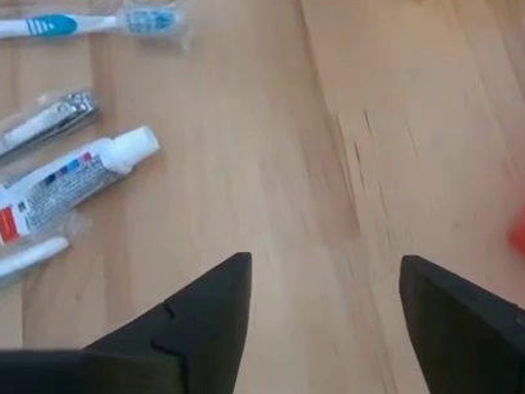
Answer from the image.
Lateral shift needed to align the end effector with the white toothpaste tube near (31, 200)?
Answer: left 15.6cm
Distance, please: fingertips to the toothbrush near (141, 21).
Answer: 21.2cm
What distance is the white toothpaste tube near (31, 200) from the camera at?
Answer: 22.7cm
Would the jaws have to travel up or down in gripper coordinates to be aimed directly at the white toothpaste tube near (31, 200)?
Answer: down
